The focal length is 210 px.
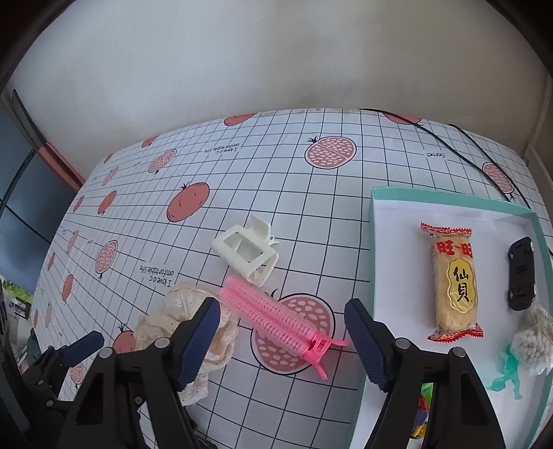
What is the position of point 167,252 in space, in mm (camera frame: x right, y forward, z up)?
(-136, 231, -10)

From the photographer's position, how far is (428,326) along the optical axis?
0.128m

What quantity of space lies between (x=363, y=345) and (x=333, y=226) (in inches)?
5.18

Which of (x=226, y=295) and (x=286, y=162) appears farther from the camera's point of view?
(x=286, y=162)

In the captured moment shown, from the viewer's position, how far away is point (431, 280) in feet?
0.469

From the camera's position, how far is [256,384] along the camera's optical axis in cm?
14.3

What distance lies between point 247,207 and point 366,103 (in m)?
0.325

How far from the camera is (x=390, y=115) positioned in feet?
0.851

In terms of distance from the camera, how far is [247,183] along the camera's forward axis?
251mm

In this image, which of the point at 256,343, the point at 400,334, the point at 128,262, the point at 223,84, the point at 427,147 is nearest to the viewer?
the point at 400,334

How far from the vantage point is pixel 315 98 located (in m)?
0.351

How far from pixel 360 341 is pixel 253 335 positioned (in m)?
0.105

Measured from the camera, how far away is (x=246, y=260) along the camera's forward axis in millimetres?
172

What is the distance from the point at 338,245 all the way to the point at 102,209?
0.493 meters

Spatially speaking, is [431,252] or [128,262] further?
[128,262]

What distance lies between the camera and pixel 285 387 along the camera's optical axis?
138 millimetres

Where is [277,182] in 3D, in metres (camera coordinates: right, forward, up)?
(-0.003, 0.239, 0.071)
